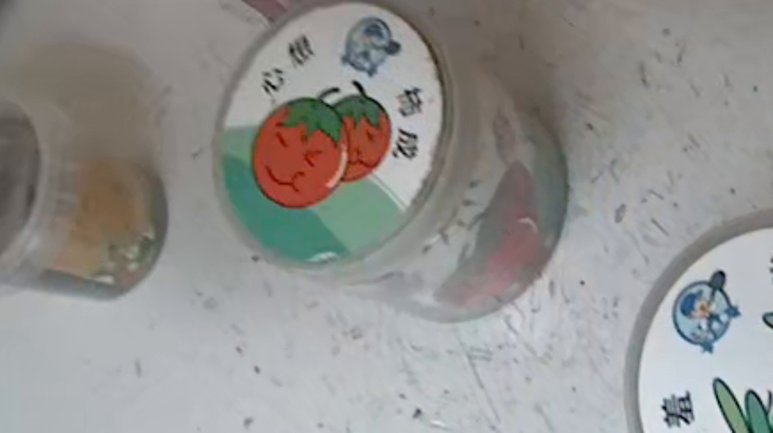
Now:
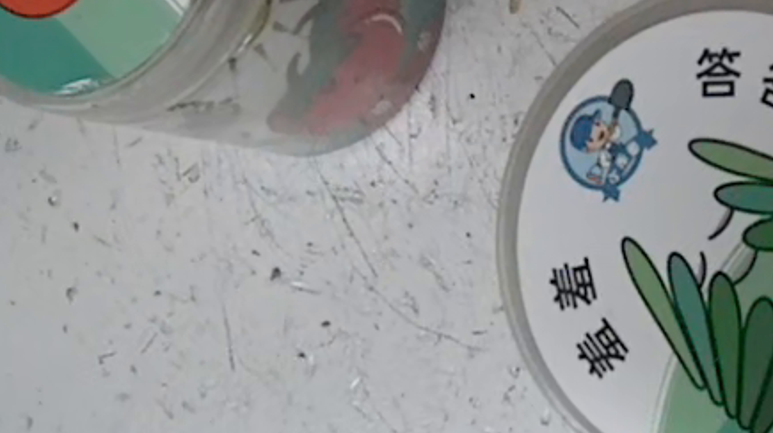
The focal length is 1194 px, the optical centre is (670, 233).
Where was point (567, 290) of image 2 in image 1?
[673, 413]
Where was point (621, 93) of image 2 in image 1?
[717, 279]
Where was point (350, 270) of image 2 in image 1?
[478, 413]
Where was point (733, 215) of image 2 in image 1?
out of view
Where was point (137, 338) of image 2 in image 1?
out of view
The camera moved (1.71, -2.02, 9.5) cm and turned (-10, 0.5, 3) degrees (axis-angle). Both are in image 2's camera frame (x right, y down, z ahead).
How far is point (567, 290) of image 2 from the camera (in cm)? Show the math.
In image 1: (673, 413)
Lens distortion: small, but non-square pixels can throw off triangulation
Estimated depth ≈ 21.2 cm
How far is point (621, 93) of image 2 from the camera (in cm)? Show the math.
In image 1: (717, 279)
Lens distortion: small, but non-square pixels can throw off triangulation
Estimated depth ≈ 21.1 cm
